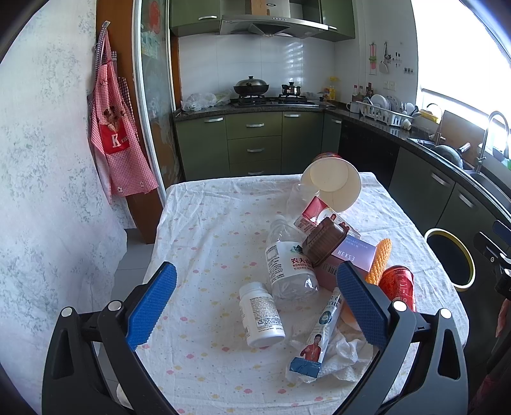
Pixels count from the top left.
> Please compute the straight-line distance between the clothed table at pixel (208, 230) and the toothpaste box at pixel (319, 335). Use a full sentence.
The clothed table and the toothpaste box at pixel (319, 335) are 11.4 inches apart.
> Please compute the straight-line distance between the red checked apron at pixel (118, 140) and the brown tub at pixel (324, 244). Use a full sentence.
The red checked apron and the brown tub are 39.8 inches apart.
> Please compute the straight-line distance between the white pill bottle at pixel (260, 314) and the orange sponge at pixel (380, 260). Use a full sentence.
The white pill bottle and the orange sponge are 7.5 inches apart.
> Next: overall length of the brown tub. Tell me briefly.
At its longest, the brown tub measures roughly 2.3 inches.
